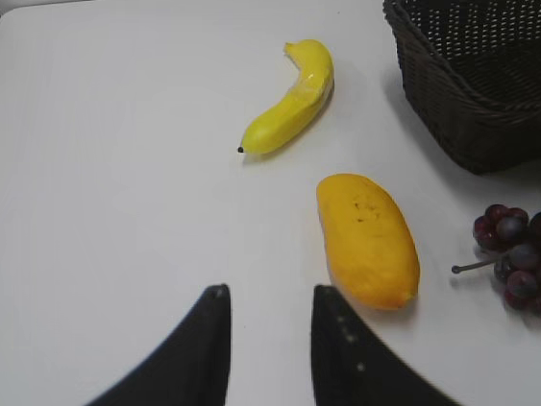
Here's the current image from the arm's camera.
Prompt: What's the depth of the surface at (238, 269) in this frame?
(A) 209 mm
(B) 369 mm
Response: (B)

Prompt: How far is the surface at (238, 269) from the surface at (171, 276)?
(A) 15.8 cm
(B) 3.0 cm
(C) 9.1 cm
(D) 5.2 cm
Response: (D)

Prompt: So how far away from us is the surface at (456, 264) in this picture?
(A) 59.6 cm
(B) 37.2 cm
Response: (B)

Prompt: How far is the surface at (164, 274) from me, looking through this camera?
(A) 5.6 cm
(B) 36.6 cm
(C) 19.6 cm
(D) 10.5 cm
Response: (B)

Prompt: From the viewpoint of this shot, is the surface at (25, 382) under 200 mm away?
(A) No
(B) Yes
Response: (A)

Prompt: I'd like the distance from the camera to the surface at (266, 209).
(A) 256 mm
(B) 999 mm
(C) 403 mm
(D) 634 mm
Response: (C)

